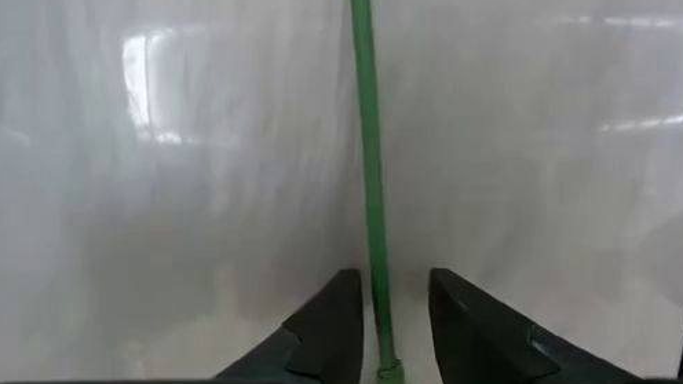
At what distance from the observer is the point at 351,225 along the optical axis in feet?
0.307

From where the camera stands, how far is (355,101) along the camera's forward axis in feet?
0.287

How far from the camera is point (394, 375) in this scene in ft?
0.339

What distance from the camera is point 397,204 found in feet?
0.307

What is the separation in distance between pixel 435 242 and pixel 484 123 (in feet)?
0.089

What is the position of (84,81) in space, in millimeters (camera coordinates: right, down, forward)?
(-46, -20, 83)

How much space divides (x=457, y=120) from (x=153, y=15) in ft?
0.197

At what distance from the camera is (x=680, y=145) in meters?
0.097

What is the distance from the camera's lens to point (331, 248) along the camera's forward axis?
94mm

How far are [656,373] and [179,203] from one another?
0.125m

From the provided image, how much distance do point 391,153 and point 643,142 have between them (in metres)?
0.056

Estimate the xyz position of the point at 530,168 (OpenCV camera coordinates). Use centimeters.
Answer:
(4.1, -0.5, 9.4)

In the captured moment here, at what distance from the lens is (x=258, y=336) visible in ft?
0.320

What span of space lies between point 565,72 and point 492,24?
19 millimetres

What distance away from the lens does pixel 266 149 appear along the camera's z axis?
0.088 meters

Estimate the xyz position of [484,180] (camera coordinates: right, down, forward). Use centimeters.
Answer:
(3.0, -0.2, 9.4)

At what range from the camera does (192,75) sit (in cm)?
8.4

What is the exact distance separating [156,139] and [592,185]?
0.301 feet
